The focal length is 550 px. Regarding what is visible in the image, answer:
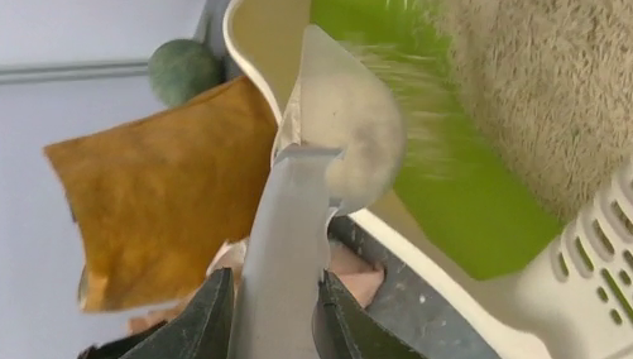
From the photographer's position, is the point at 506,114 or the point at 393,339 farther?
the point at 506,114

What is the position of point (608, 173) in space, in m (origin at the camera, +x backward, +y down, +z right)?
(-0.304, -0.003, 0.157)

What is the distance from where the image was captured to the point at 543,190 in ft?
1.133

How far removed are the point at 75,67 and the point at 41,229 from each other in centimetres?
33.9

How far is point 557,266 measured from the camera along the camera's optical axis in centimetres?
24.2

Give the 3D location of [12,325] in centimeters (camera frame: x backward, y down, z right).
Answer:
(-95.3, 26.9, -56.4)

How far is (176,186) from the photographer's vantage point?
22.73 inches

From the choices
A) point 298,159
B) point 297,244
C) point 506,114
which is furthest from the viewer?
point 506,114

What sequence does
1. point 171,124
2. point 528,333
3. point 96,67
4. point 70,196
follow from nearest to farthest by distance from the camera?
point 528,333 < point 70,196 < point 171,124 < point 96,67

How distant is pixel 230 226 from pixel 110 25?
58.5 centimetres

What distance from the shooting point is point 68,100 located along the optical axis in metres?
1.097

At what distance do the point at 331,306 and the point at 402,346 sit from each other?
0.92 inches

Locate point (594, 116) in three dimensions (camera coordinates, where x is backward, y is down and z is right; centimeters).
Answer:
(-30.8, -3.4, 15.1)

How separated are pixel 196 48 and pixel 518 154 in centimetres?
66.1

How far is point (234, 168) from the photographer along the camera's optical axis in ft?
2.040

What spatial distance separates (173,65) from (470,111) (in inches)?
24.02

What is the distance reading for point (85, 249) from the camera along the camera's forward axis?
1.702 feet

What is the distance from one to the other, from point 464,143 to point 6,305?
3.018 feet

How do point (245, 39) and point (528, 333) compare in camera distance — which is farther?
point (245, 39)

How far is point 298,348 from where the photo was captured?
12.7 cm

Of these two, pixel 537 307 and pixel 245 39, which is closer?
pixel 537 307

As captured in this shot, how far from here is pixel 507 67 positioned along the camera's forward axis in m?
0.358

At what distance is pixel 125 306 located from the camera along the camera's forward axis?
2.109ft
